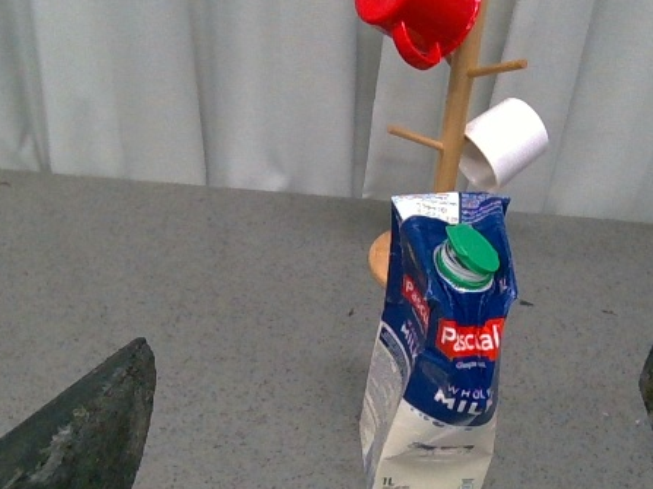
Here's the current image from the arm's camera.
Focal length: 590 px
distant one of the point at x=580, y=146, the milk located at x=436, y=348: point at x=580, y=146
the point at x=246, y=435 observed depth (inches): 16.6
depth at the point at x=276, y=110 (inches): 27.0
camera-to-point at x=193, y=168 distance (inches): 28.9
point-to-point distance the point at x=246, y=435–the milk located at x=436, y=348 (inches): 7.6
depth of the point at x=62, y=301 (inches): 21.3
